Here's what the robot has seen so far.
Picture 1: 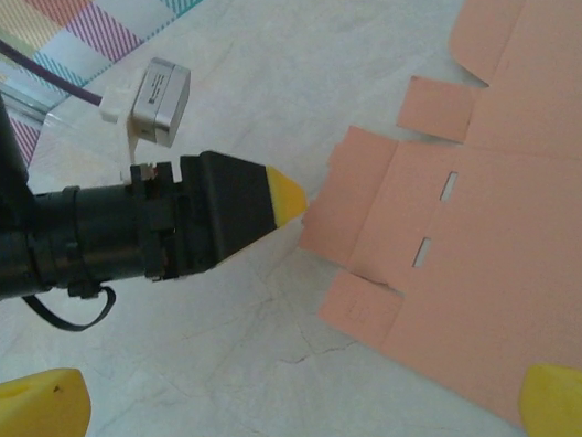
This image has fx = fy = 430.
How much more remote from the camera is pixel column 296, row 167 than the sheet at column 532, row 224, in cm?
13.1 cm

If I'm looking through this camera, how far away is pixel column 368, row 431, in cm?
24.7 cm

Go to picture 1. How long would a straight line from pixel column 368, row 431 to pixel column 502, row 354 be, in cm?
8.7 cm

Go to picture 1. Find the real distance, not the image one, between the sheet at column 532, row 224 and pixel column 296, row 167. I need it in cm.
18.8 cm

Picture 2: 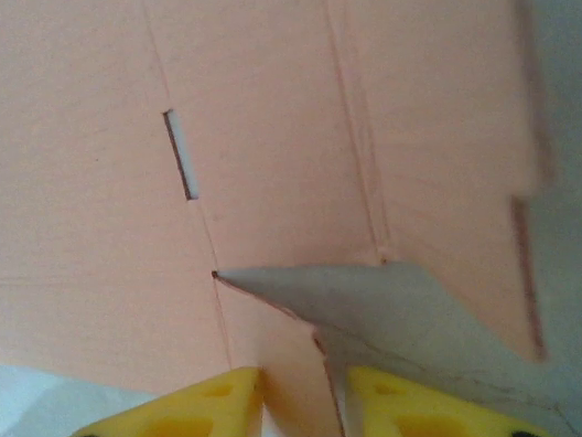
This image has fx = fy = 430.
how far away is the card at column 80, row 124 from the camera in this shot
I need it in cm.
11.4 cm

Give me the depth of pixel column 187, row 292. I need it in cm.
11.0 cm

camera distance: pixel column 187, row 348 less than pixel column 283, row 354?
nope

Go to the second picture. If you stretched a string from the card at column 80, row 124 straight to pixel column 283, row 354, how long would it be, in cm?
7.9 cm

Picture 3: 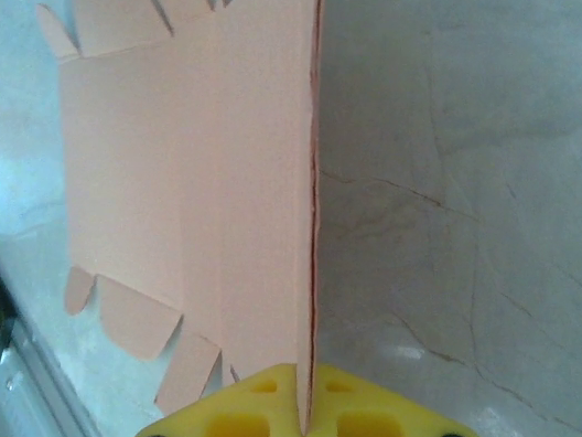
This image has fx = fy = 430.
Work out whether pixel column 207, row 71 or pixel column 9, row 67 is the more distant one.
pixel column 9, row 67

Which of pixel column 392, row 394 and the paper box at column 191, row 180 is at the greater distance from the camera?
the paper box at column 191, row 180

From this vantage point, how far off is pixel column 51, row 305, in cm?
34.7 cm

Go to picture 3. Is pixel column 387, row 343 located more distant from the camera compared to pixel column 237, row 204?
nope

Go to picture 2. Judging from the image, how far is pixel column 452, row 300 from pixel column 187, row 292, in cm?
6.5 cm

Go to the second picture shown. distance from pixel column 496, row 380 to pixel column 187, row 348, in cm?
7.8 cm

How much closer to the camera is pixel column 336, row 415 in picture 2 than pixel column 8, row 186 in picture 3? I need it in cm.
30.3 cm

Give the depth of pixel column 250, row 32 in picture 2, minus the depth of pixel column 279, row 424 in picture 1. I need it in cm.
-20.6 cm

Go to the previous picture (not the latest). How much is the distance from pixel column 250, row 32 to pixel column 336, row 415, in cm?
7.3 cm

